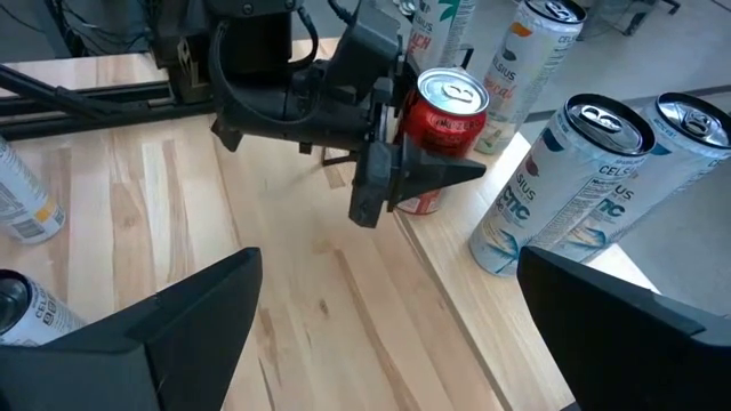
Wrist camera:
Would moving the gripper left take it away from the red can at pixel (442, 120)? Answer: Yes
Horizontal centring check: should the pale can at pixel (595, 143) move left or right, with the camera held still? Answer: Left
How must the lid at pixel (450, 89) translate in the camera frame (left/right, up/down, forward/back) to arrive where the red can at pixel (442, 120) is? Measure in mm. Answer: Left by 8 mm, then down by 25 mm, then back by 10 mm
